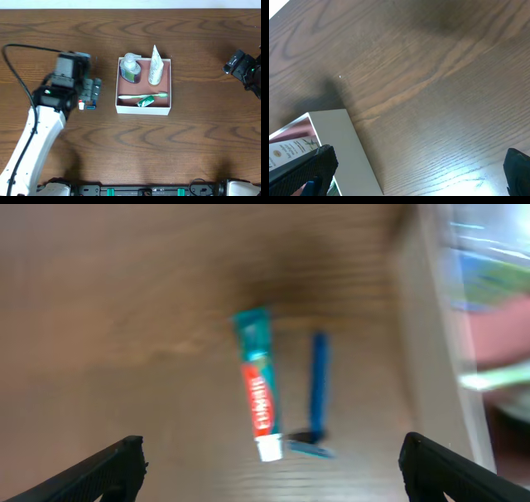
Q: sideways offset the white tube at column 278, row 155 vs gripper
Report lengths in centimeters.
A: 19.3 left
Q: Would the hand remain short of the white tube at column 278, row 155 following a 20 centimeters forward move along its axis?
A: No
